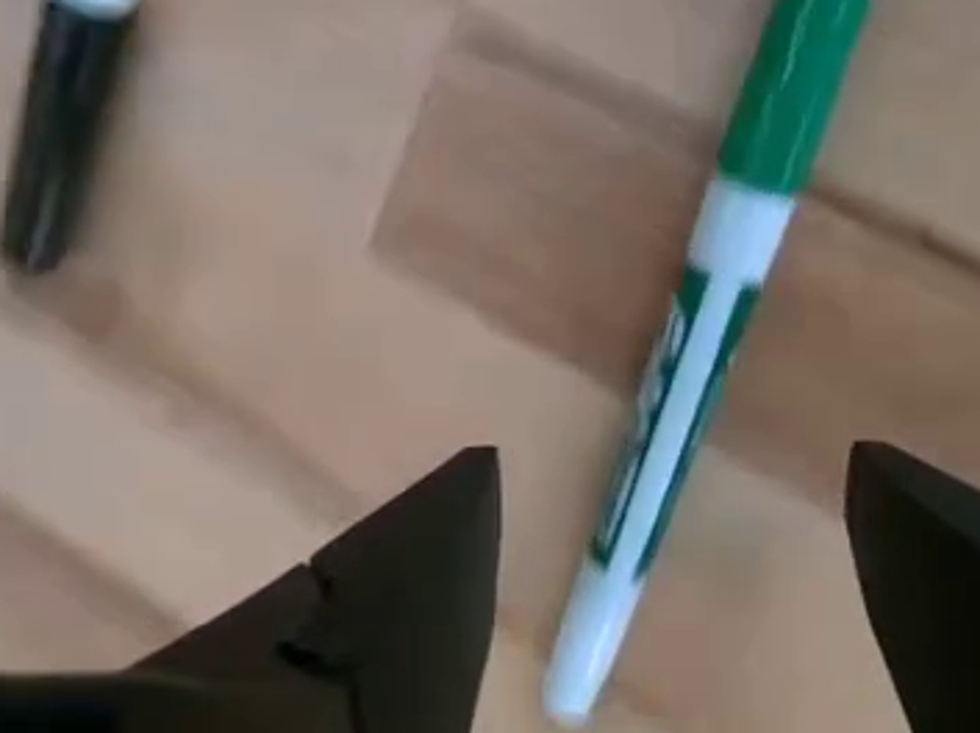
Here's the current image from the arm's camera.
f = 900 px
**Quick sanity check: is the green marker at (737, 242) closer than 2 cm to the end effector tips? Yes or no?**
No

